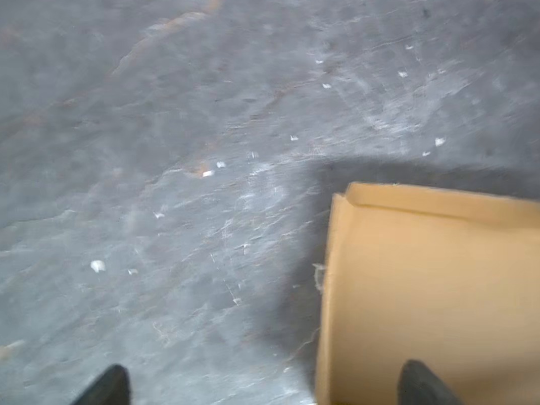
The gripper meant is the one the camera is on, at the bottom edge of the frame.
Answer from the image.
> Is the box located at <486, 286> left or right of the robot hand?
right
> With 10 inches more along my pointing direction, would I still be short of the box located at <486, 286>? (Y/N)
N
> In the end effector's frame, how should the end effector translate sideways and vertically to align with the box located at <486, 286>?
right by 7.5 inches; down by 4.3 inches
